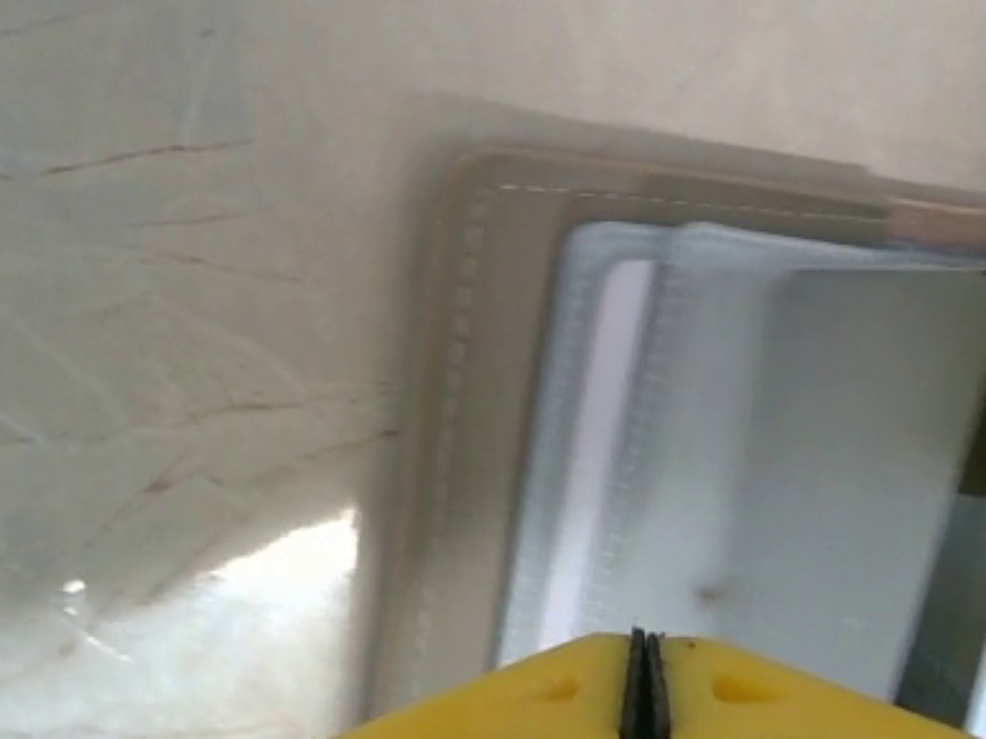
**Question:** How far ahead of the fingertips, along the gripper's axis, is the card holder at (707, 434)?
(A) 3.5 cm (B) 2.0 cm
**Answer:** (A)

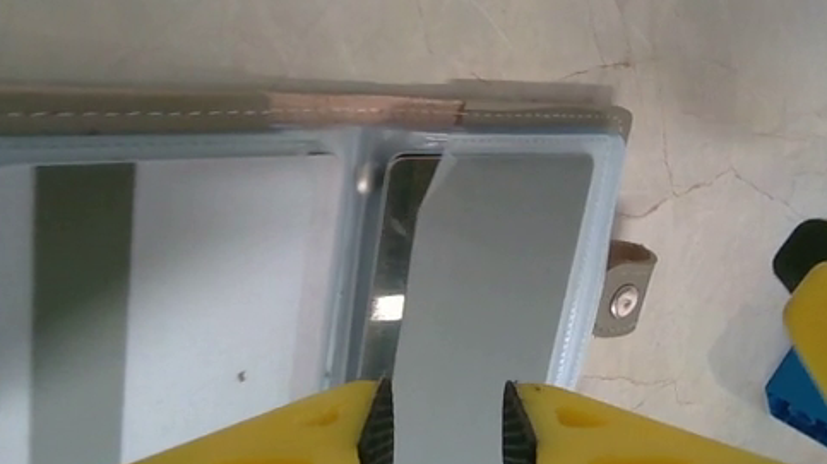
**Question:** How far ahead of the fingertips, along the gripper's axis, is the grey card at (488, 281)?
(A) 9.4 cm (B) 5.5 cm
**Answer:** (B)

